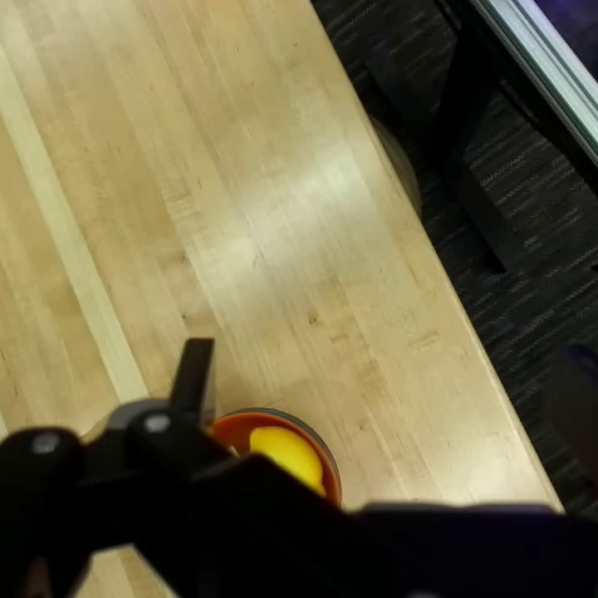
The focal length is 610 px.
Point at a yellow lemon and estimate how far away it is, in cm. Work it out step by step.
Pixel: (278, 443)
Edges: (254, 429), (321, 473)
Size in the image = sqrt((321 - 254)^2 + (473 - 429)^2) = 80 px
Actual size ≈ 5.7 cm
Distance = focal length * actual size / size in the image = 610 * 5.7 / 80 = 43.5 cm
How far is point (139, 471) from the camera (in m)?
0.108
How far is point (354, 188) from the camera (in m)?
0.492
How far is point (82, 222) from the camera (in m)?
0.529
